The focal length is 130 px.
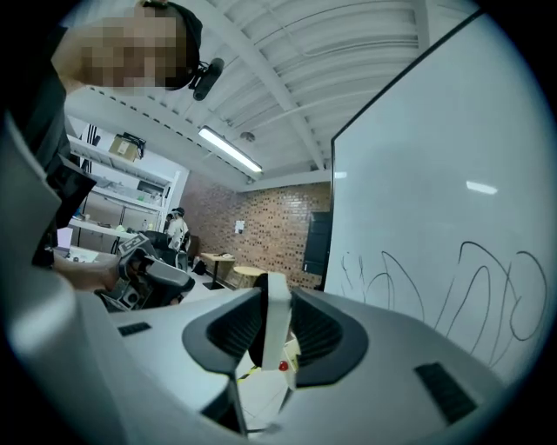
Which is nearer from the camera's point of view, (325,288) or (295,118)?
(325,288)

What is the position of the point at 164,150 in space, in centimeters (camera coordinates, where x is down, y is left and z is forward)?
(-129.8, 207.3, 179.3)

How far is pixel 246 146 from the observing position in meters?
2.224

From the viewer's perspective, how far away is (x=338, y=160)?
0.407 metres

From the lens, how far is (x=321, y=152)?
209.0 cm

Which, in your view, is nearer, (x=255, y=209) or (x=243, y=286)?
(x=243, y=286)

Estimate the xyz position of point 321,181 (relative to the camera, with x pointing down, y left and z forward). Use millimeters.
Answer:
(-718, -783, 2220)

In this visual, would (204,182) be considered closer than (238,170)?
No

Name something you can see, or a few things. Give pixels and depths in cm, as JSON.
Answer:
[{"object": "eraser", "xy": [277, 327], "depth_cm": 9.9}]

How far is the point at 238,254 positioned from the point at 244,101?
286.4 centimetres

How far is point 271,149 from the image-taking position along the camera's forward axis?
223.5cm

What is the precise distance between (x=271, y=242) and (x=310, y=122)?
2105mm

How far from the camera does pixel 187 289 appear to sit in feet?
0.593

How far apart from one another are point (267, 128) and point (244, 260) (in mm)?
2576

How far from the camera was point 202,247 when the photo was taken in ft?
12.678

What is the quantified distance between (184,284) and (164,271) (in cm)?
4.5

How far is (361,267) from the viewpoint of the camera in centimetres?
25.3

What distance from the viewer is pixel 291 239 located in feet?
7.577
